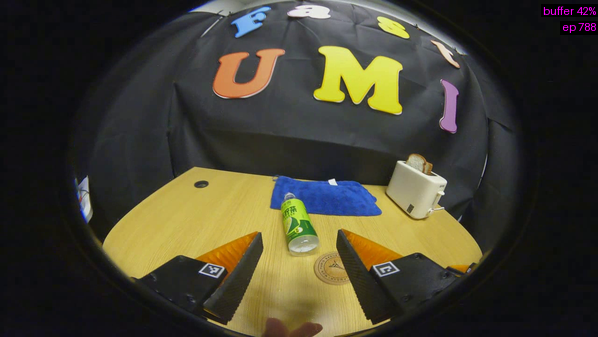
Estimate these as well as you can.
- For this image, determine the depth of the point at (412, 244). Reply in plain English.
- I'd say 0.241 m.
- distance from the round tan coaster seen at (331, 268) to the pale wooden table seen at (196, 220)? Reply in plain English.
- The distance is about 0.304 m.
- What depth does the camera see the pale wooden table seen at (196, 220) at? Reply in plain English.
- The depth is 0.269 m.
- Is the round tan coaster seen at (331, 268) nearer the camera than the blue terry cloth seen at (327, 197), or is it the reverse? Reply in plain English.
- The round tan coaster, by the look of it.
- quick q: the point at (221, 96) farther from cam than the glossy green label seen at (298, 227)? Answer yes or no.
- yes
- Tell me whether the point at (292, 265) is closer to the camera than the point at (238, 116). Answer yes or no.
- yes
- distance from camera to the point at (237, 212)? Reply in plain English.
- Roughly 0.333 m from the viewpoint.
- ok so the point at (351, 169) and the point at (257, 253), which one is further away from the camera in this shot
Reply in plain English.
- My answer is the point at (351, 169).
